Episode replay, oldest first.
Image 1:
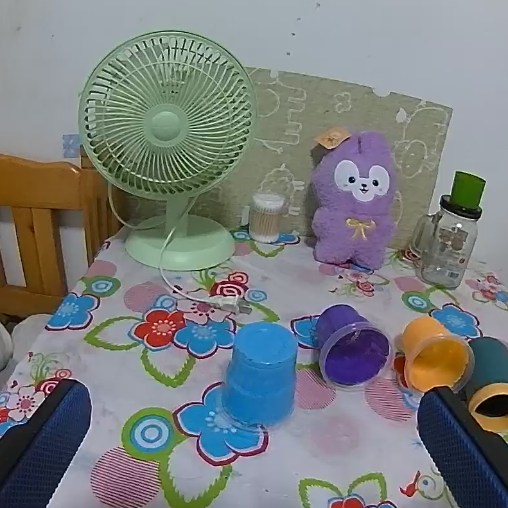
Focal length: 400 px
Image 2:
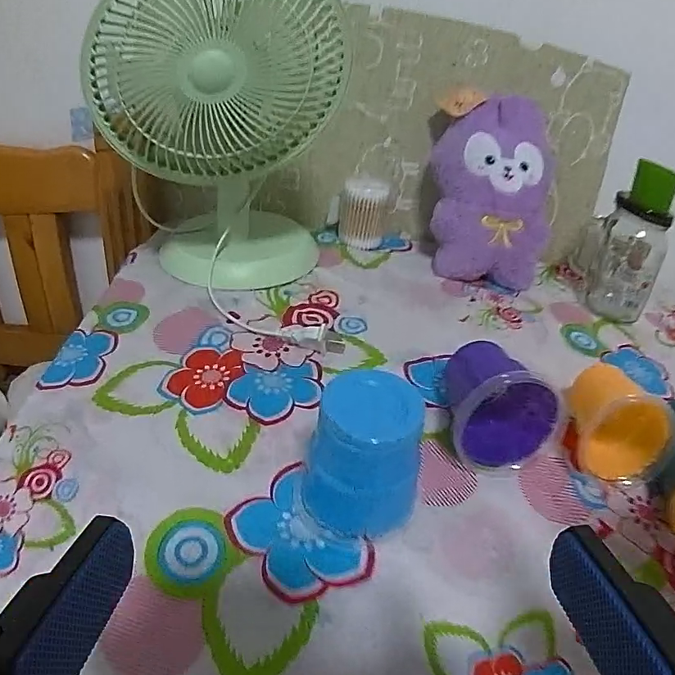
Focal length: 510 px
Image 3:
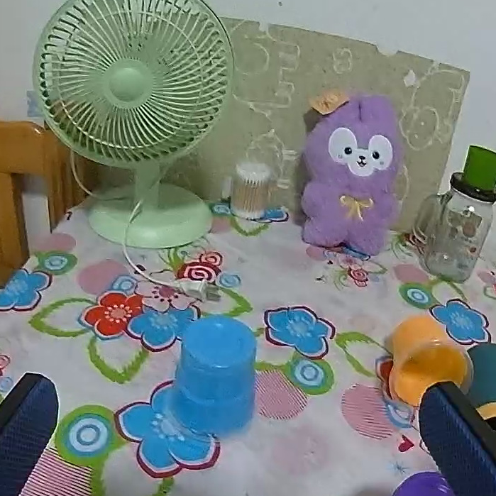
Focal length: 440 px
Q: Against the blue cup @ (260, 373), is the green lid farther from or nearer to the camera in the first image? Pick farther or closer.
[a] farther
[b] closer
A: [a] farther
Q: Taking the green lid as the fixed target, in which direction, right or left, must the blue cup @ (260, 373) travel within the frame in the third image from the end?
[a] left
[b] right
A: [b] right
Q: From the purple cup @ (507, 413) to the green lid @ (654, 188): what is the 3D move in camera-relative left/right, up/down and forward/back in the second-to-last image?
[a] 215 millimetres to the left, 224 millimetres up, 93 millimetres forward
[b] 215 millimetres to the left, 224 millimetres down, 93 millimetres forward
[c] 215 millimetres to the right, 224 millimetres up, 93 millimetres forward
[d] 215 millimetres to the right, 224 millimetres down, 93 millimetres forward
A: [c] 215 millimetres to the right, 224 millimetres up, 93 millimetres forward
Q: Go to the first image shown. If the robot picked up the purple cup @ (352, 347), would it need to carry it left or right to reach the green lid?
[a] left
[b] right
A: [b] right
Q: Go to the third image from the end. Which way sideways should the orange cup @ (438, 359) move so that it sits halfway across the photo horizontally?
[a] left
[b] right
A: [a] left
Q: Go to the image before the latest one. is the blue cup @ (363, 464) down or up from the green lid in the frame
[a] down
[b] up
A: [a] down
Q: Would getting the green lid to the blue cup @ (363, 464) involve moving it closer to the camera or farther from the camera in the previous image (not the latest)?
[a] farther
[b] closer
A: [b] closer
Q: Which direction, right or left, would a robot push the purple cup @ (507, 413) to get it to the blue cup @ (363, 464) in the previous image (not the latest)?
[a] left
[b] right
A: [a] left
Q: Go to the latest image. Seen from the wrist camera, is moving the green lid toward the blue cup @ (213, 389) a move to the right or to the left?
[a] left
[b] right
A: [a] left
